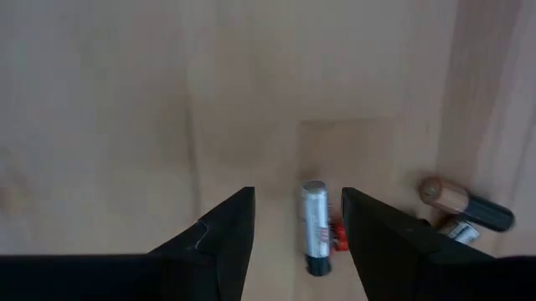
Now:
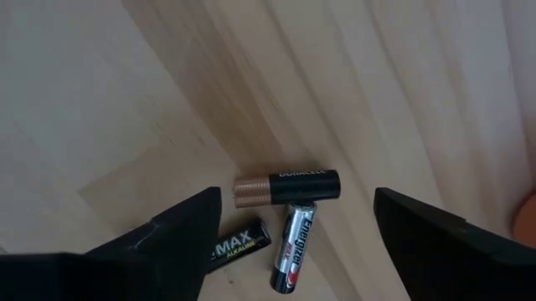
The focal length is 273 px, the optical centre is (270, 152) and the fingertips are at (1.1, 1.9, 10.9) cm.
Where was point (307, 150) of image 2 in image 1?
[491, 182]
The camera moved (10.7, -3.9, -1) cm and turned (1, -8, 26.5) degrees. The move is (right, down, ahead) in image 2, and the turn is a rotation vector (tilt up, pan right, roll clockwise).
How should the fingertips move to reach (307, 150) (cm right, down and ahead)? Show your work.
Match in image 1: (491, 182)
Lens distortion: small
With the camera's turn undone = (491, 182) rotated by (-1, 8, -26.5) degrees = (551, 66)
Shift in x = 551 - 307 = 244 px
Pixels from centre = 551 - 270 = 281 px
Depth = (focal length × move right - pixels from centre × move ahead) / shift = (273 × 10.7 - 281 × (-1)) / 244 = (2921.1 - (-281)) / 244 = 3202.1 / 244 = 13.1 cm
Right of the camera = (x - centre x) × depth / focal length = (307 - 270) × 13.1 / 273 = 1.8 cm
Down from the camera = (y - centre y) × depth / focal length = (150 - 152) × 13.1 / 273 = -0.1 cm
Offset = (right, down, depth) - fingertips = (1.8, -0.1, 13.1) - (1.1, 1.9, 10.9) = (0.7, -2.0, 2.2) cm
Is that point where the fingertips would close? no
